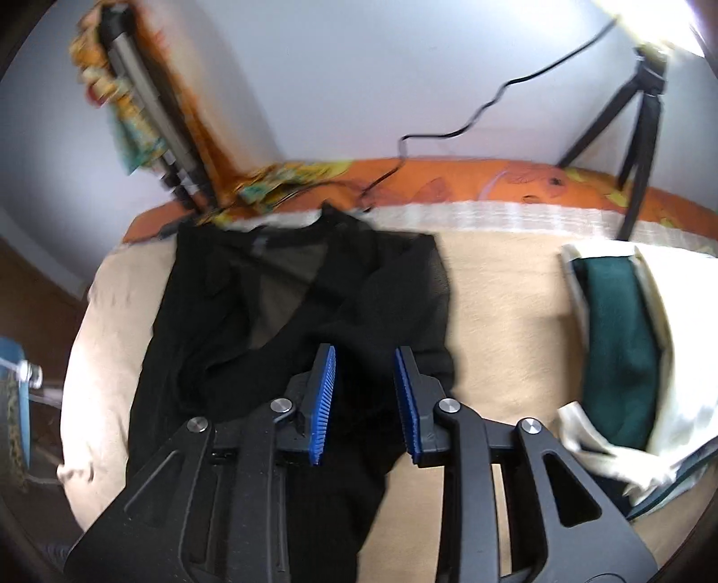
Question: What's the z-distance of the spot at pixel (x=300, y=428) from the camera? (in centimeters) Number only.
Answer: 6.8

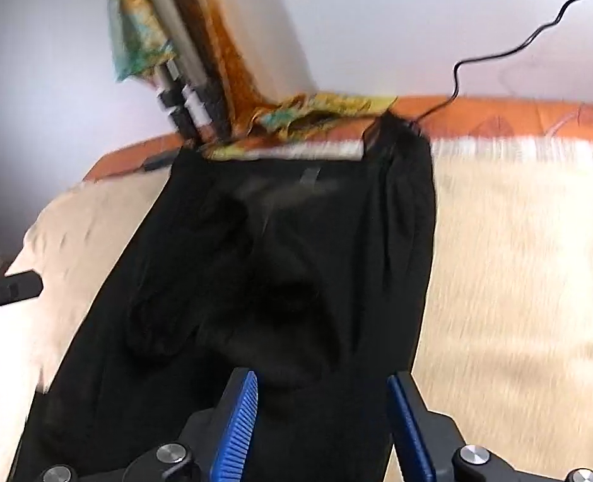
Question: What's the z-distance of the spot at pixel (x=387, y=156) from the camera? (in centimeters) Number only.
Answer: 25.1

